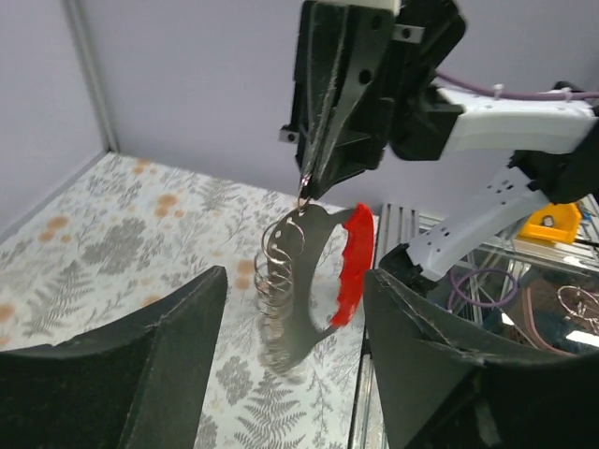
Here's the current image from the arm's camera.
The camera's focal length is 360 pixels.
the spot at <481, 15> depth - 0.591 m.
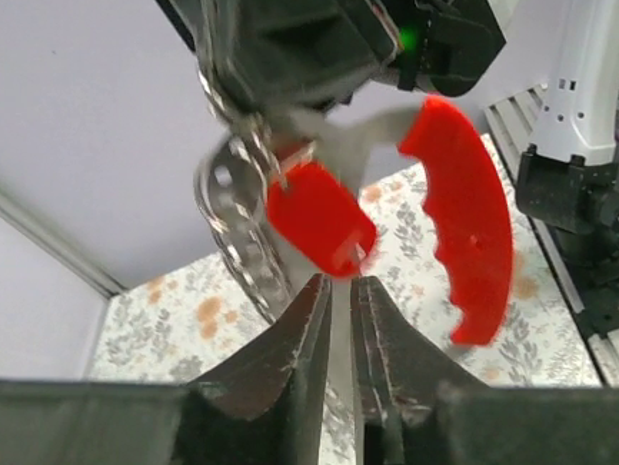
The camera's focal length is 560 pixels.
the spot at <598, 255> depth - 0.545 m.
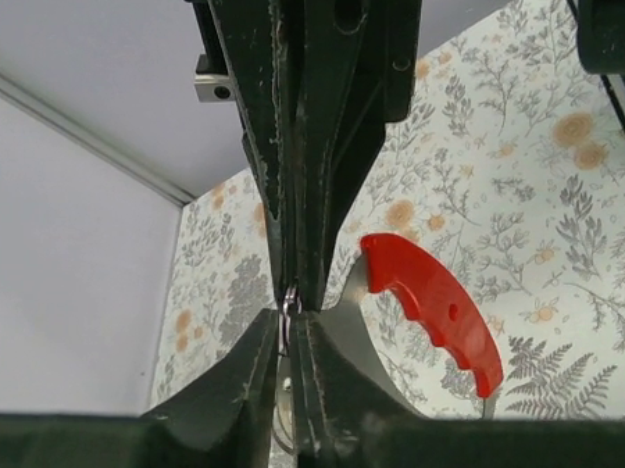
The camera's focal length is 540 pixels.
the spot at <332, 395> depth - 0.086 m.
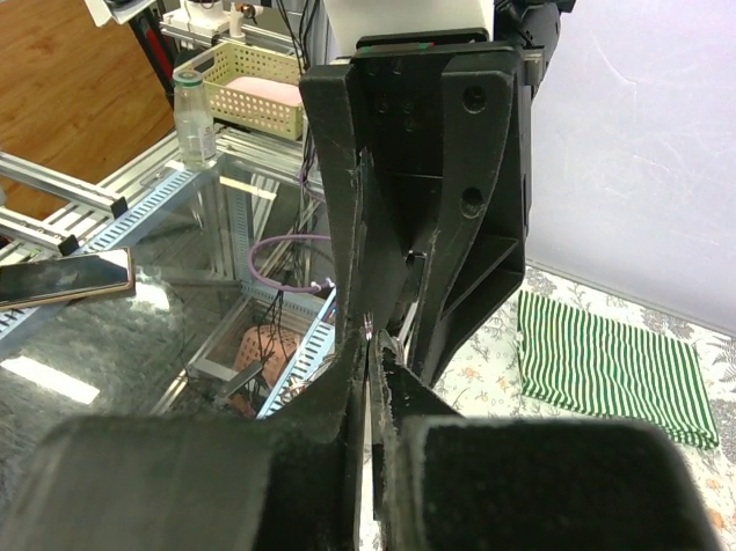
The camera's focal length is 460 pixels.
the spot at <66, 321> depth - 0.591 m.
